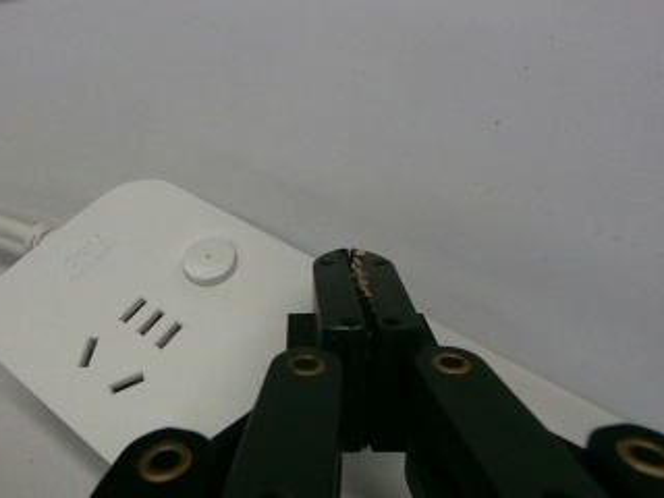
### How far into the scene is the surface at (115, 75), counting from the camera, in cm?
Around 22.7 centimetres

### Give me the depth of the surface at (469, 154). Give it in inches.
Around 7.6 inches

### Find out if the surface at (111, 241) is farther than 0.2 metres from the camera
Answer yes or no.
No

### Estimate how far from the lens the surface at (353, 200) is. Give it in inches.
Around 6.9 inches

